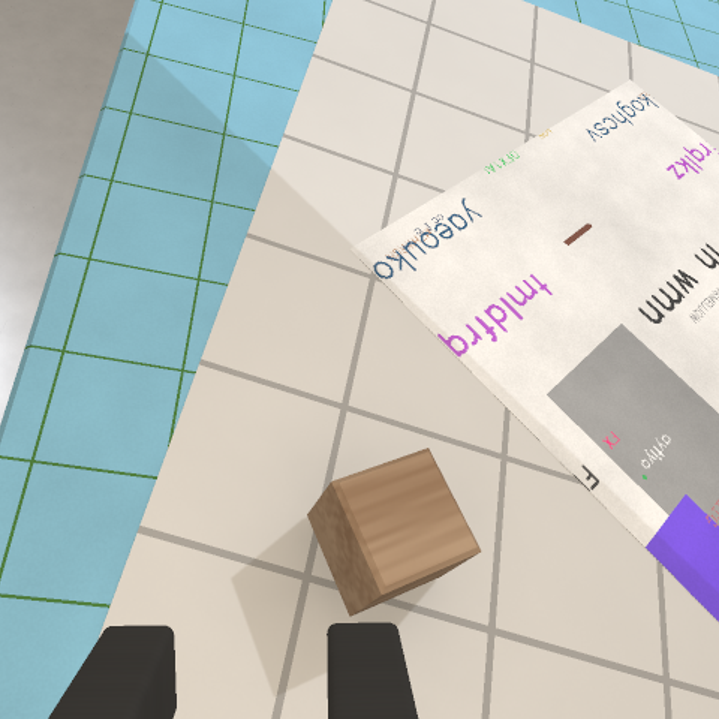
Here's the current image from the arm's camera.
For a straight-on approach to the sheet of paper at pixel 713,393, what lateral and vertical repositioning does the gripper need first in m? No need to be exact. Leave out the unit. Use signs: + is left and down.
-0.16, -0.01
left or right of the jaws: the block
right
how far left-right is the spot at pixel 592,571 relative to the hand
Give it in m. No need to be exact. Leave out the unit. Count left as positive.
-0.09
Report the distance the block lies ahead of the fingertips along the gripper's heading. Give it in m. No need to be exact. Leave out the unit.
0.08
